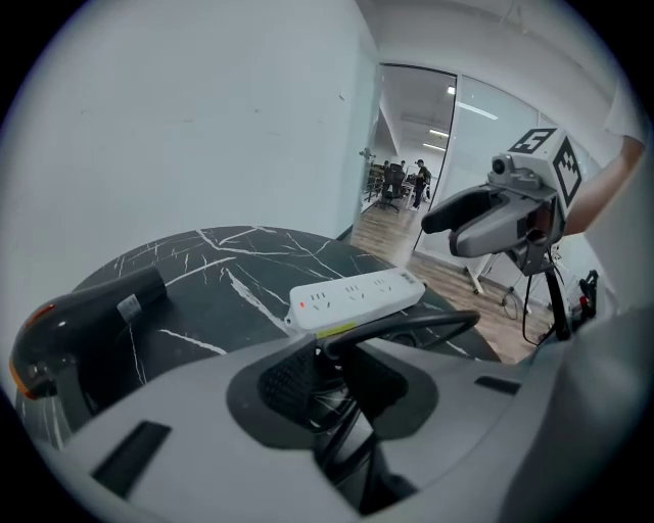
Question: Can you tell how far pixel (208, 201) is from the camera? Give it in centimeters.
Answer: Approx. 40.9 cm

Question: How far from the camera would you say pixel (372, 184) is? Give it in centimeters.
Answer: Approx. 344.2 cm

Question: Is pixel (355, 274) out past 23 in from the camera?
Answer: No

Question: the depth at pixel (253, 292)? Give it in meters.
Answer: Approx. 0.188 m

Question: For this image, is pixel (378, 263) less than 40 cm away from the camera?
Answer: Yes

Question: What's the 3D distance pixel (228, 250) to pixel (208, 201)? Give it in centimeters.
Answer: Approx. 30.3 cm

